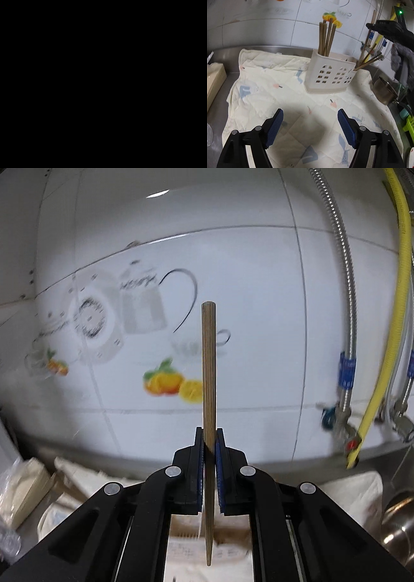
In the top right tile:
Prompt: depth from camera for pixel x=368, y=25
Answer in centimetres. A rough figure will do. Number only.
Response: 21

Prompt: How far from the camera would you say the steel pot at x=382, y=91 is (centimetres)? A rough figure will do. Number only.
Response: 37

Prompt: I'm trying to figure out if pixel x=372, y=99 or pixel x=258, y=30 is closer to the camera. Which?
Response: pixel x=258, y=30

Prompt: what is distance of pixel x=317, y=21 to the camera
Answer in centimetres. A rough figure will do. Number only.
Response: 30

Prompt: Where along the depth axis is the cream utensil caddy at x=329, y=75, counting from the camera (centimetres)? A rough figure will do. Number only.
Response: 29

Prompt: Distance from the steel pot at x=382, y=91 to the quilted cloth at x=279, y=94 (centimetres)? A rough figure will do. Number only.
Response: 50

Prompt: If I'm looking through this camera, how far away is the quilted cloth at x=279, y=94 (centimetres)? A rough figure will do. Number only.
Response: 28

